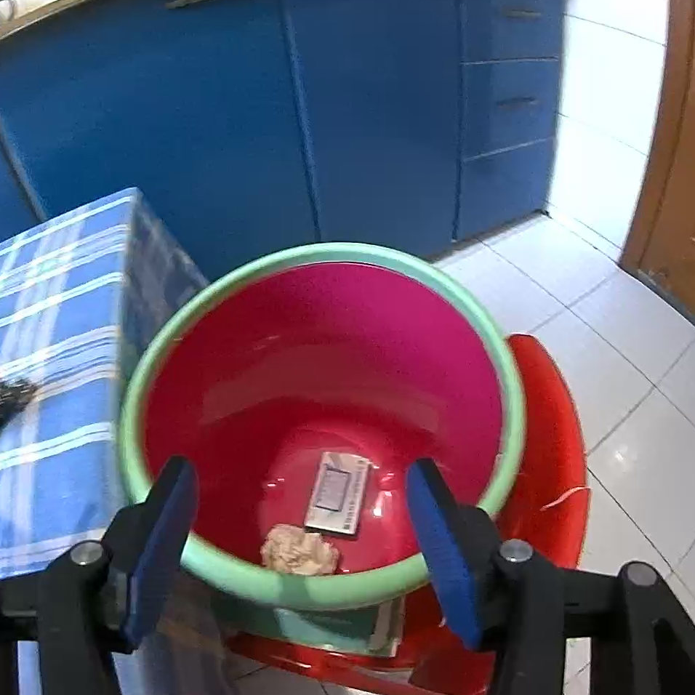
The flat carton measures 5.4 centimetres across.
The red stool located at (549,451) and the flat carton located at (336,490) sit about 23.9 centimetres from each other.
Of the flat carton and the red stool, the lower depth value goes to the red stool.
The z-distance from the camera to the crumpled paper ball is 38.5 centimetres.
